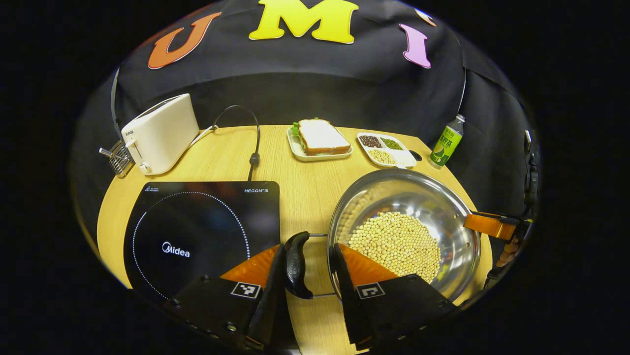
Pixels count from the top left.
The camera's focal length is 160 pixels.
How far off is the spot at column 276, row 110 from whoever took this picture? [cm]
The camera is 47.3 centimeters from the spot at column 276, row 110.
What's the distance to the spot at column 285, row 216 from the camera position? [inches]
8.5 inches or so.
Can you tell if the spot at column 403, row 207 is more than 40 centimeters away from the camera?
No.
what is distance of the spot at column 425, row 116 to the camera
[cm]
48.7 centimeters from the camera.
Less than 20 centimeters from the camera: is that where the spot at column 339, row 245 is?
Yes.
